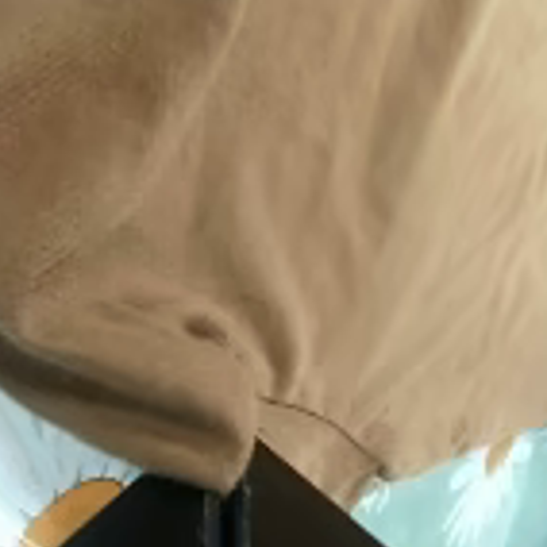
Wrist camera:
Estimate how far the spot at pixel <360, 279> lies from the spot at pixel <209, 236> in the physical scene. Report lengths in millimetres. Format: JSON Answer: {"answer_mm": 80}
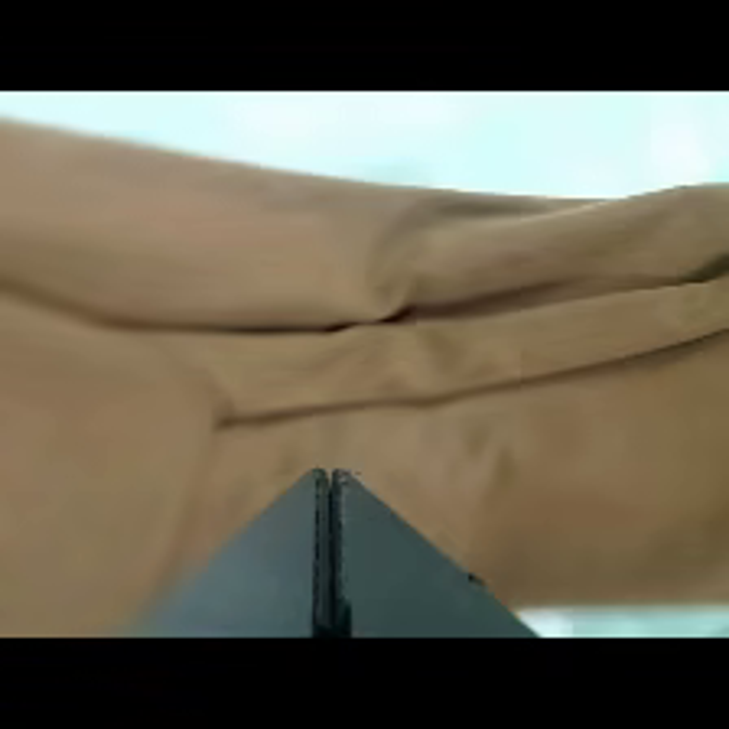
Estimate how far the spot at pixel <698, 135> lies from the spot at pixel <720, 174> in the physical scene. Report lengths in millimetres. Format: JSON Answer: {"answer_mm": 27}
